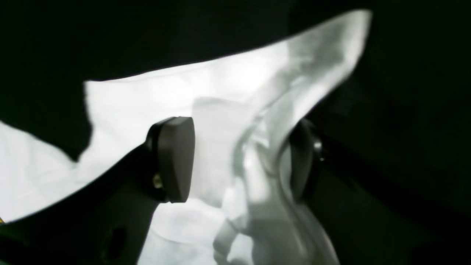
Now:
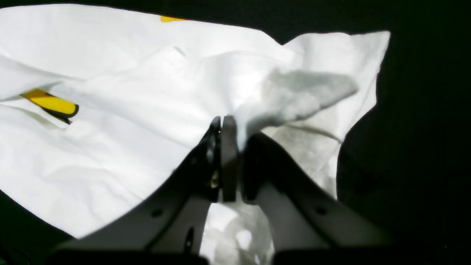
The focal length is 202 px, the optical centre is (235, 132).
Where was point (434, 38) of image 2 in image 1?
out of view
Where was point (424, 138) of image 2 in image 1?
out of view
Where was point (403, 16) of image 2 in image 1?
out of view
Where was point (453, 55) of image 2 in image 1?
out of view
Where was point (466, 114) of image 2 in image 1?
out of view
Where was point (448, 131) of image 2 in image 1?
out of view
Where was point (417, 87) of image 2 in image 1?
out of view
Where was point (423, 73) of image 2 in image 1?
out of view
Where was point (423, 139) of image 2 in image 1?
out of view
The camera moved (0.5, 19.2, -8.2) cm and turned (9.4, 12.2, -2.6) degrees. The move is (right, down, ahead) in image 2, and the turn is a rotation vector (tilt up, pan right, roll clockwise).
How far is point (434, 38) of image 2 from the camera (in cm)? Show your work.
Match in image 1: out of view, so can't triangulate
Depth ≈ 18.4 cm
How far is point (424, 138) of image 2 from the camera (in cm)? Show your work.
Match in image 1: out of view, so can't triangulate
Depth ≈ 18.0 cm
